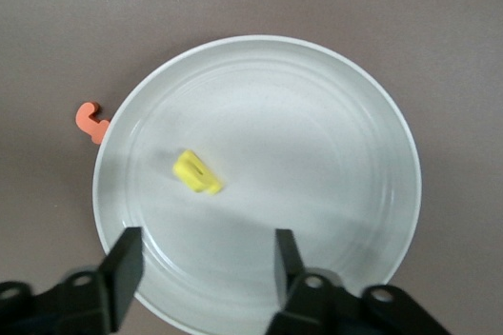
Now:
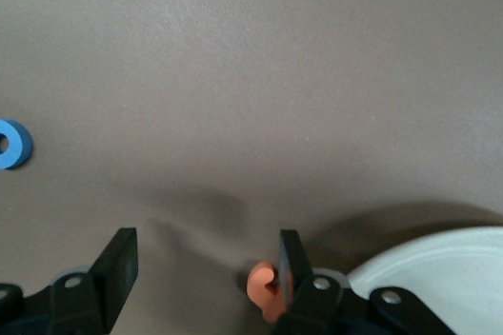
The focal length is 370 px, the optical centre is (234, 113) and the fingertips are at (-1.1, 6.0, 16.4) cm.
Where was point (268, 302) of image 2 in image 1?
[93, 128]
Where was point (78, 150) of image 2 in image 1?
out of view
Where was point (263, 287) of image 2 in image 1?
[87, 118]
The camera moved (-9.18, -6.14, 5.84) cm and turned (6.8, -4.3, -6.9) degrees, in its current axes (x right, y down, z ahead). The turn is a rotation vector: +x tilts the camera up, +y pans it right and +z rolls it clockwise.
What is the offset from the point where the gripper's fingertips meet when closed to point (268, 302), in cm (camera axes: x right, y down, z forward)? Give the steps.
In image 1: (93, 128)
Lens distortion: small
Corrected for the turn = (93, 128) rotated by (-6.8, 4.3, 6.9) degrees = (119, 156)
Parallax in x = 119 - 268 = -149 px
Pixels from centre = 119 - 234 = -115 px
Depth = (focal length × move right - pixels from centre × move ahead) / parallax = (370 × (-9.18) - (-115) × 5.84) / (-149) = (-3396.6 - (-671.6)) / (-149) = -2725 / (-149) = 18.3 cm
Right of the camera = (x - centre x) × depth / focal length = (268 - 234) × 18.3 / 370 = 1.7 cm
Down from the camera = (y - centre y) × depth / focal length = (302 - 113) × 18.3 / 370 = 9.3 cm
From the fingertips = (right, down, depth) - fingertips = (1.7, 9.3, 18.3) - (-1.1, 6.0, 16.4) = (2.8, 3.3, 1.9) cm
Would closing now pinch that exact spot? no
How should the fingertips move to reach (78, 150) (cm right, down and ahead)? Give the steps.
In image 1: out of view, so can't triangulate
Depth by eye ≈ 18.7 cm
Right of the camera = (x - centre x) × depth / focal length = (78 - 234) × 18.7 / 370 = -7.9 cm
Down from the camera = (y - centre y) × depth / focal length = (150 - 113) × 18.7 / 370 = 1.9 cm
From the fingertips = (right, down, depth) - fingertips = (-7.9, 1.9, 18.7) - (-1.1, 6.0, 16.4) = (-6.8, -4.1, 2.3) cm
Would closing now pinch that exact spot? no
